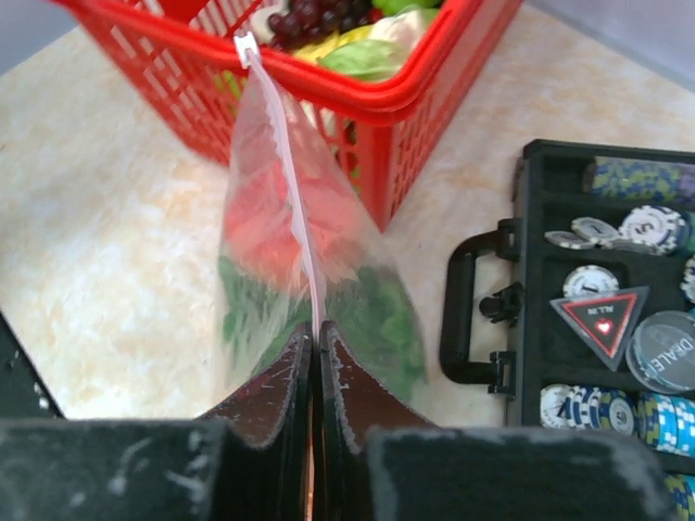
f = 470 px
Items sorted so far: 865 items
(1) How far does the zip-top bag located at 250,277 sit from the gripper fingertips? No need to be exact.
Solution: 9 cm
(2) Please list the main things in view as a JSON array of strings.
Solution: ["red plastic basket", "dark grapes", "clear zip-top bag", "black case", "poker chips", "dealer button", "triangular all-in marker", "gripper fingers"]
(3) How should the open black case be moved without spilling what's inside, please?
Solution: Close and latch it first, then lift by the handle.
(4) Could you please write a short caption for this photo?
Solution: A gripper holds a clear bag by its seal, near a red basket of produce and an open case of poker chips.
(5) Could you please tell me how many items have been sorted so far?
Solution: 865 items
